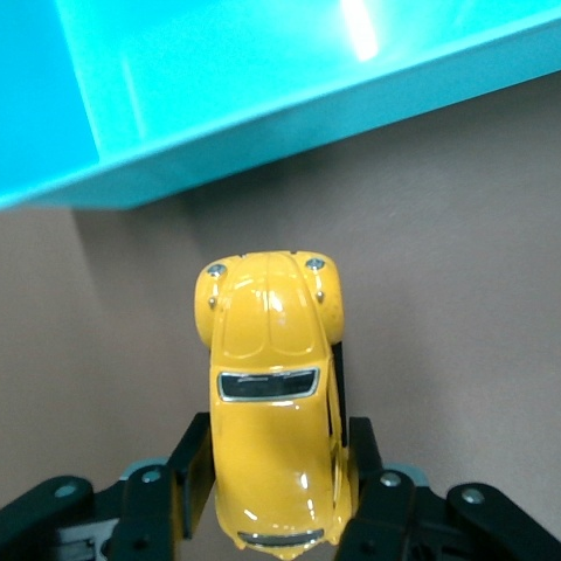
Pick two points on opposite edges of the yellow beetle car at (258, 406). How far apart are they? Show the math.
Real size: about 4.0 cm
Endpoints: (211, 410), (340, 401)
Apparent size = sqrt((340 - 211)^2 + (410 - 401)^2) = 129 px
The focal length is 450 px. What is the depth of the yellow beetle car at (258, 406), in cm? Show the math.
Distance from the camera = focal length * real size / apparent size = 450 * 4.0 / 129 = 14.0 cm
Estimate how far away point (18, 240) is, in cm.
28.9
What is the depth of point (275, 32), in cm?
26.2
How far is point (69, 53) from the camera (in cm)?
27.8
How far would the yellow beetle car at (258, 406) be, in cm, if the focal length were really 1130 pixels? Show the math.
Distance from the camera = focal length * real size / apparent size = 1130 * 4.0 / 129 = 35.0 cm
